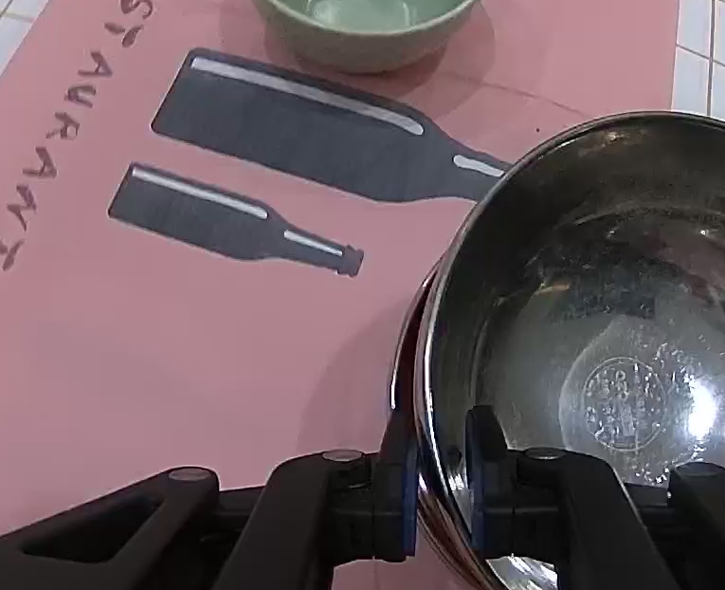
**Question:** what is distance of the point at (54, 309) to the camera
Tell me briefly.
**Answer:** Around 24.2 cm.

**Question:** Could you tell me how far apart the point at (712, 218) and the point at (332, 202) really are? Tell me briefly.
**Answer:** ~13.8 cm

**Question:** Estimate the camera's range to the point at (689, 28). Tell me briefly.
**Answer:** 30.6 cm.

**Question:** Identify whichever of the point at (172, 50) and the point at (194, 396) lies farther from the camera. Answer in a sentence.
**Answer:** The point at (172, 50) sits farther back.

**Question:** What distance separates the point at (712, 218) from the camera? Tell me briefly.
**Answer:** Approximately 17.6 cm.

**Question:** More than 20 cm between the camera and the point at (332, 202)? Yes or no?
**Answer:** yes

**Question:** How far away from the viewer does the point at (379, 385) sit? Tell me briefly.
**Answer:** Estimated at 24.3 cm.

